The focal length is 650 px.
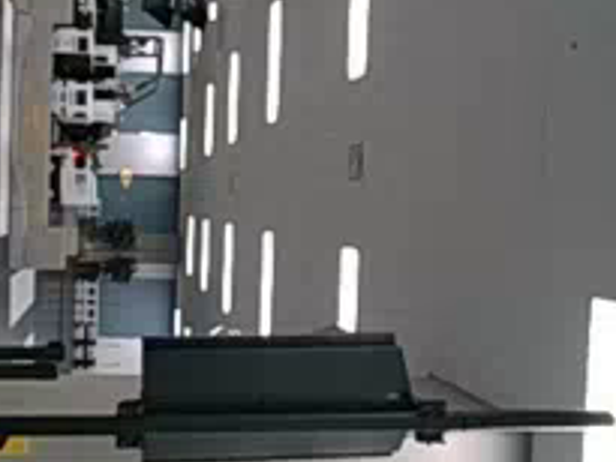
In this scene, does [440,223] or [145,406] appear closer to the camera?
[145,406]

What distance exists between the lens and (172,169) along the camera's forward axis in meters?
12.411

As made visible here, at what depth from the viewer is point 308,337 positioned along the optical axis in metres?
1.804

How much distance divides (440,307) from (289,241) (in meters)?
2.716

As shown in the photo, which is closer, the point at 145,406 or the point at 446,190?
the point at 145,406

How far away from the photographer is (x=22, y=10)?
19.946ft

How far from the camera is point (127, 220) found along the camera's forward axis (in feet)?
40.532

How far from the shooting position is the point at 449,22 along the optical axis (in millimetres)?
3344

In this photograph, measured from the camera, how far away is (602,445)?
7.602 ft

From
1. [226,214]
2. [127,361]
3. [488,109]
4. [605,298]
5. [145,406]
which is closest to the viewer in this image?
[145,406]

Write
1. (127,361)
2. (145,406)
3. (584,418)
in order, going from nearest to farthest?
(145,406)
(584,418)
(127,361)

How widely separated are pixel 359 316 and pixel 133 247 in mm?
8882

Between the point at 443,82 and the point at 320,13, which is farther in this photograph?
the point at 320,13

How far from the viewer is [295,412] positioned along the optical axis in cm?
169.1

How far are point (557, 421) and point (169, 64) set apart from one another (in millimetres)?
11319

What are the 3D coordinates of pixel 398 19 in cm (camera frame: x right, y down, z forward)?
(50.1, -123.1, 391.3)

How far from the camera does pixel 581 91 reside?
2.472 m

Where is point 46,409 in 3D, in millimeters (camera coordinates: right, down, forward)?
(-958, 663, 2269)

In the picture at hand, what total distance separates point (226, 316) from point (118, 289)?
15.469 ft

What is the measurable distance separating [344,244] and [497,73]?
1969mm

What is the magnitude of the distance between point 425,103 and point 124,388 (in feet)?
7.040

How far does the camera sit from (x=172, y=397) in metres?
1.625

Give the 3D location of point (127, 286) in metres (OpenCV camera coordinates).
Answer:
(-3.668, 1.137, 12.850)
